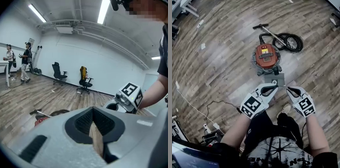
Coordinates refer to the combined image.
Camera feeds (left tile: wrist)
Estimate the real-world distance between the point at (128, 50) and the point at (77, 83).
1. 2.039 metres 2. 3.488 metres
2
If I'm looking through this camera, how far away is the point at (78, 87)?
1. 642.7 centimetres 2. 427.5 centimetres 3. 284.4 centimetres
3
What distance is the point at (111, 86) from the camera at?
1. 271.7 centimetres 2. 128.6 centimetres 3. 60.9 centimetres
1
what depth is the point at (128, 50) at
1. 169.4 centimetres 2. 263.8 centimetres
1
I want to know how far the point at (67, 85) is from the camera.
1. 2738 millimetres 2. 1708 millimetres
1
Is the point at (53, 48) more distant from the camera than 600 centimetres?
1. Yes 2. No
2
